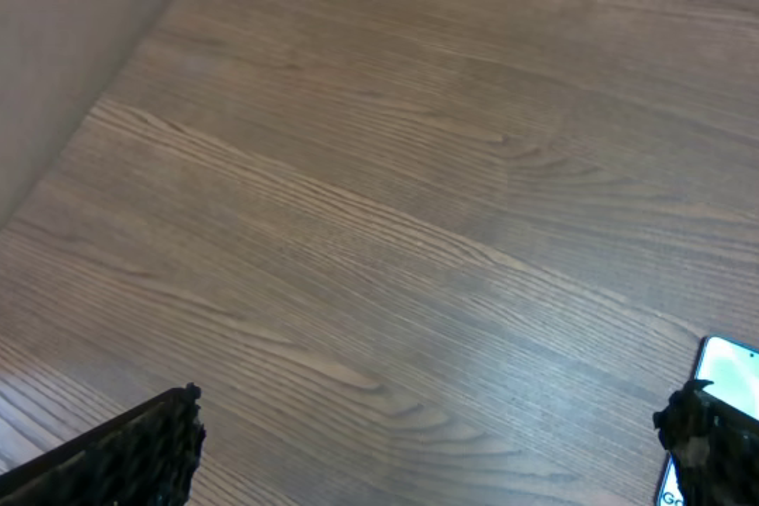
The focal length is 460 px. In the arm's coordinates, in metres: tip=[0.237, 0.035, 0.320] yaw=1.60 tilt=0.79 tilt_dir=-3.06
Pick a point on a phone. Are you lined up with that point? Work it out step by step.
Phone: at (752, 378)
Going straight down, the gripper lands at: (436, 411)
Gap right in the image: about 0.273 m
Gap up in the image: about 0.027 m
Image right, in the arm's axes = (cos(yaw), sin(yaw)) = (cos(1.60), sin(1.60)) = (-0.029, 1.000)
Image up, in the arm's axes = (-sin(yaw), cos(yaw)) = (-1.000, -0.029)
Move = gap right * image right + gap up * image up = 0.273 * (-0.029, 1.000) + 0.027 * (-1.000, -0.029) = (-0.035, 0.272) m
New position = tip + move = (0.237, 0.035) + (-0.035, 0.272) = (0.202, 0.307) m
Length of the move = sqrt((-0.035)^2 + 0.272^2) = 0.274 m
Lined up (within 0.02 m)? 0.274 >= 0.02, so no
